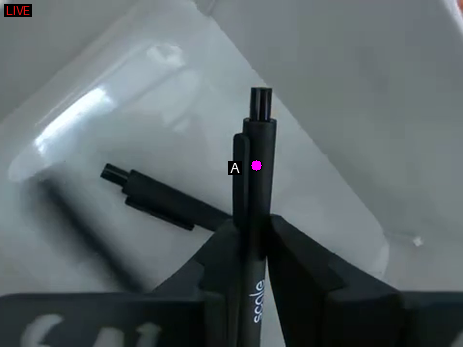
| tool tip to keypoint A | 2.8 cm |
